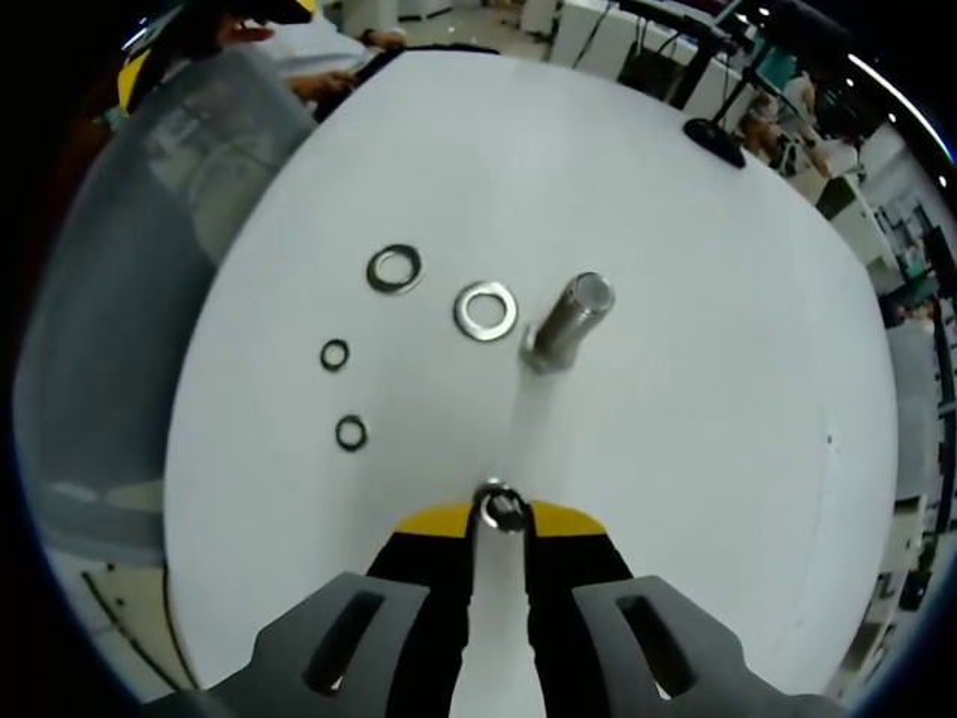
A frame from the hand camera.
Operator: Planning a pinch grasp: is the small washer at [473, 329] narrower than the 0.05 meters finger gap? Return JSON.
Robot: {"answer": true}
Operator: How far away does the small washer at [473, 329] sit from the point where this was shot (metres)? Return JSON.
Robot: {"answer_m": 0.171}
